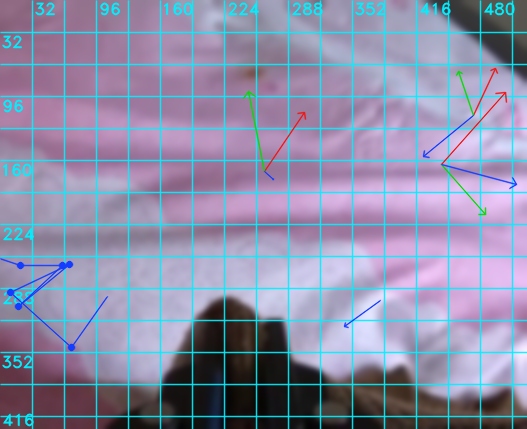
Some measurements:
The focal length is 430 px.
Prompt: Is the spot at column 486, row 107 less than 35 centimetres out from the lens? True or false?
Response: false

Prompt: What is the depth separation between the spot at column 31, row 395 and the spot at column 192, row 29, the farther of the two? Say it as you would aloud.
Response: twenty-eight centimetres

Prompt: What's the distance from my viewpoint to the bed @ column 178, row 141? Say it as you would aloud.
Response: thirty-two centimetres

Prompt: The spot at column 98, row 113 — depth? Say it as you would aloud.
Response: thirty-one centimetres

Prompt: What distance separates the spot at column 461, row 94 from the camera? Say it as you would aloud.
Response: fifty-two centimetres

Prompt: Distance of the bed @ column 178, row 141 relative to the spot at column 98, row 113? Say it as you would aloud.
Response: seven centimetres

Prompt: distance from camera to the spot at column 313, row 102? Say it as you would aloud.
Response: forty-one centimetres

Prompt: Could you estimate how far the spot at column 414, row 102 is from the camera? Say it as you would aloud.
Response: forty-five centimetres

